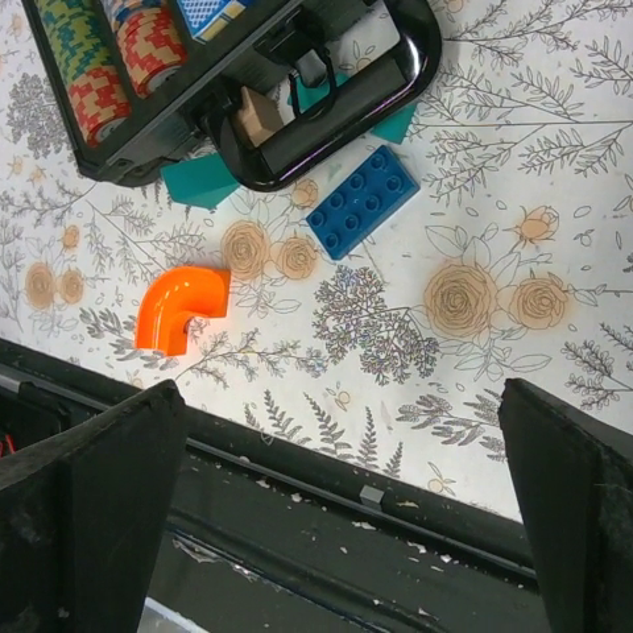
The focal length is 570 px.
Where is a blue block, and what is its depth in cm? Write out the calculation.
Position in the image: (376, 190)
Endpoints: (319, 240), (402, 166)
Size in pixels = sqrt((402 - 319)^2 + (240 - 166)^2) = 111 px
True size ≈ 6.3 cm
Distance from the camera = focal length * true size / size in pixels = 570 * 6.3 / 111 = 32.4 cm
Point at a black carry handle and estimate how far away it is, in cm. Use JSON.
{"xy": [388, 85], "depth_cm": 28.1}
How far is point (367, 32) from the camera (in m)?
0.325
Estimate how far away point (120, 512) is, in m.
0.108
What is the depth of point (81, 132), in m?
0.348
